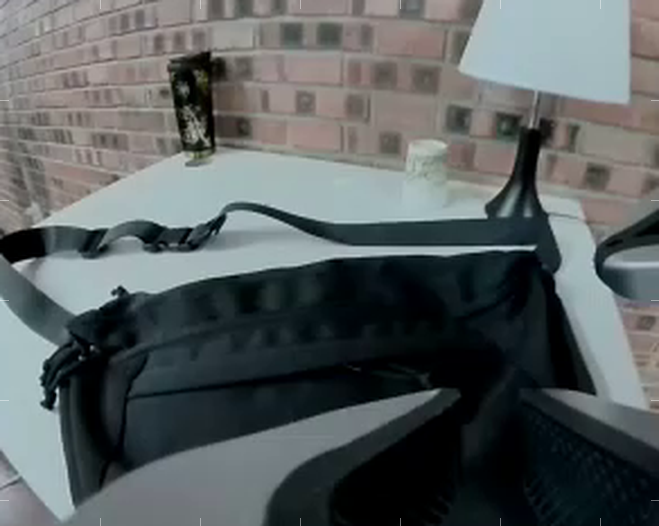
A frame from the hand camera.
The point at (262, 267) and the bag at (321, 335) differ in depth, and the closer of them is the bag at (321, 335).
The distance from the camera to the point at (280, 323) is 9.4 in.
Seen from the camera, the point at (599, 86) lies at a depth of 9.3 in.
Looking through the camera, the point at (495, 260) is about 10.5 in away.
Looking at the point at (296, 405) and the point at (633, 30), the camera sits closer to the point at (296, 405).
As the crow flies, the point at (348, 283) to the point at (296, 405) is 4.1 in.
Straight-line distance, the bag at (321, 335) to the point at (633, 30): 22.2 in.
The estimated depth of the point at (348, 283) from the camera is 10.7 in.
